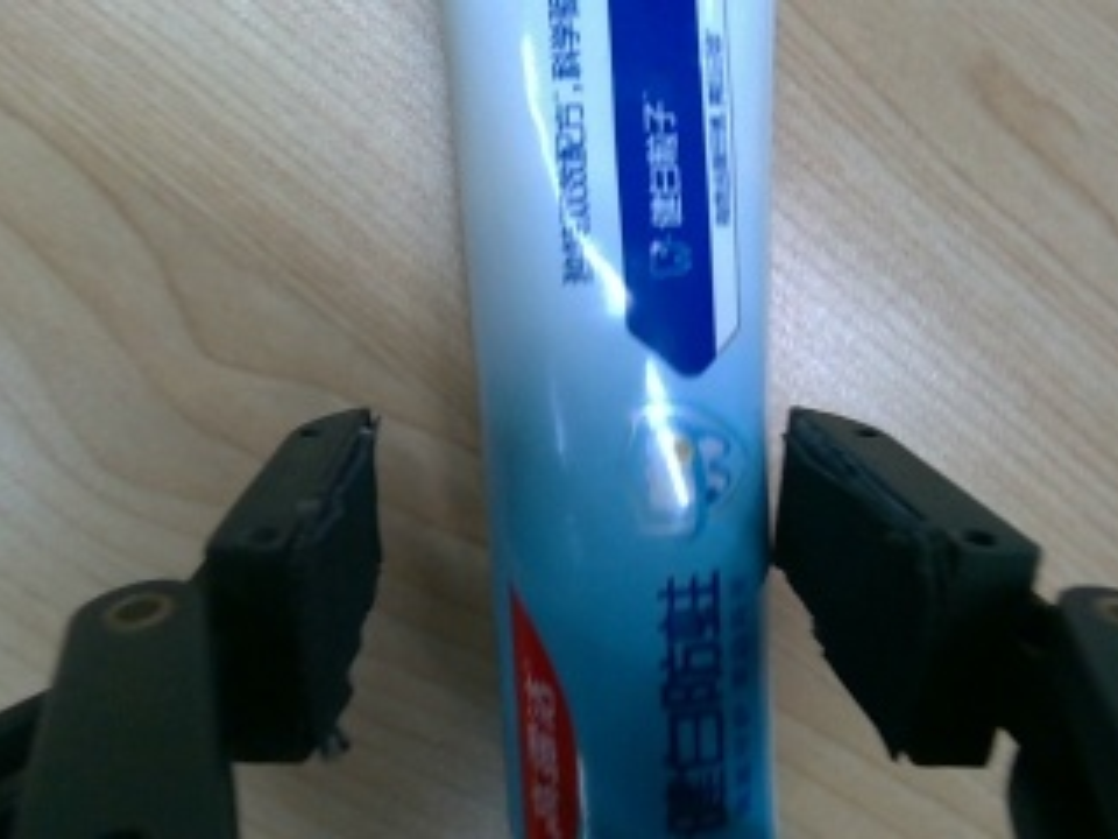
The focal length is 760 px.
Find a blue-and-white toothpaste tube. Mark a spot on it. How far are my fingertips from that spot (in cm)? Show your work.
Where the fingertips would meet: pixel (571, 477), depth ≈ 11.2 cm
Blue-and-white toothpaste tube: pixel (609, 89), depth ≈ 8.8 cm
Forward = object depth − fingertip depth = 8.8 − 11.2 = -2.4 cm
Right of the fingertips ≈ 0.3 cm
Down from the fingertips ≈ -4.7 cm
Straight-line distance = √(forward² + right² + down²) = √((-2.4)² + 0.3² + (-4.7)²) = 5.3 cm
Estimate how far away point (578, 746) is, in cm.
9.1
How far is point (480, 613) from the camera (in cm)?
12.5
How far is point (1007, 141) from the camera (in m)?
0.118
